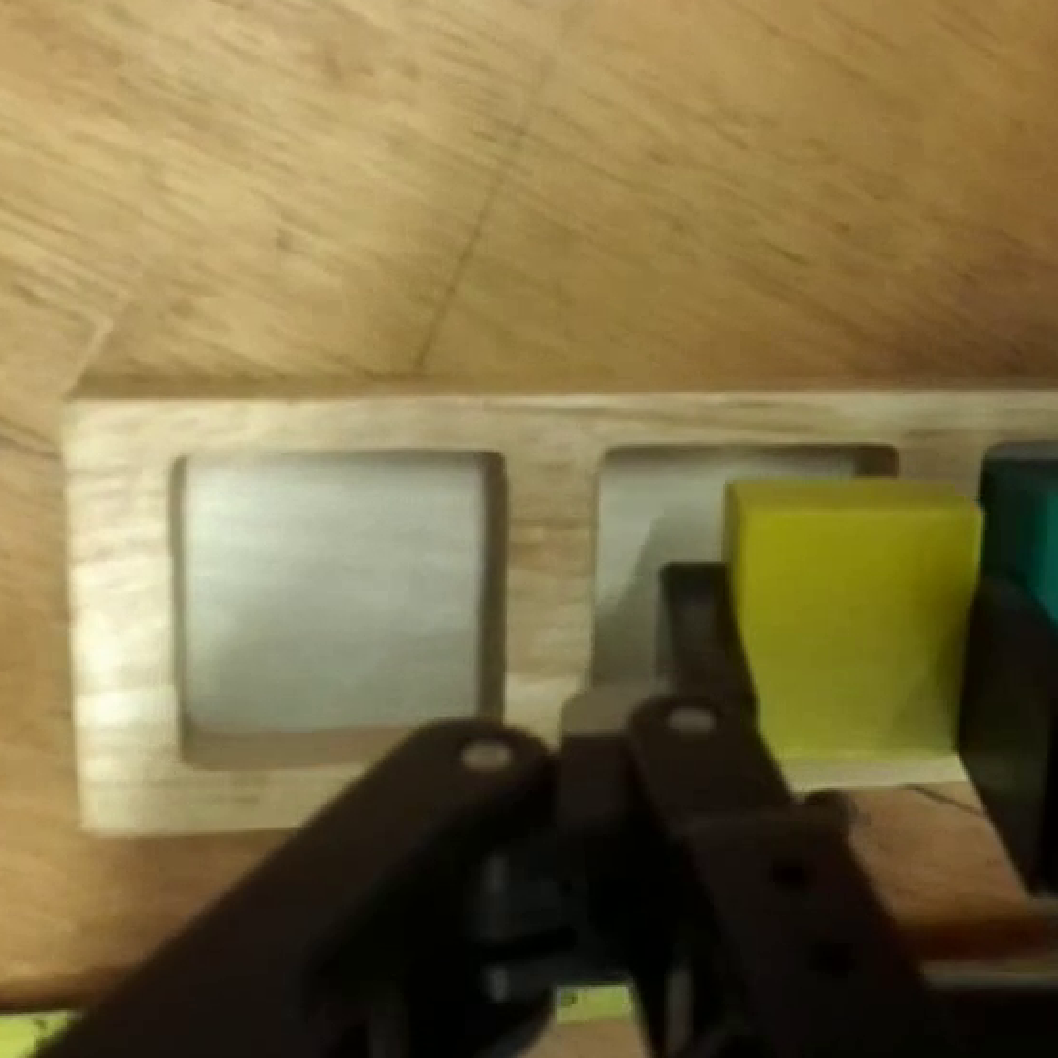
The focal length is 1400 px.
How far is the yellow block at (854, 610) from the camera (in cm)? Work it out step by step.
Actual span ≈ 3.2 cm
Opposite edges: (852, 481), (858, 752)
Span in pixels = √((858 - 852)² + (752 - 481)²) = 271 px
Depth = focal length × actual span / span in pixels = 1400 × 3.2 / 271 = 16.5 cm
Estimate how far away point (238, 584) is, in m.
0.172
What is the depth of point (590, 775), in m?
0.126
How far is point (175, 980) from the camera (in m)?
0.093
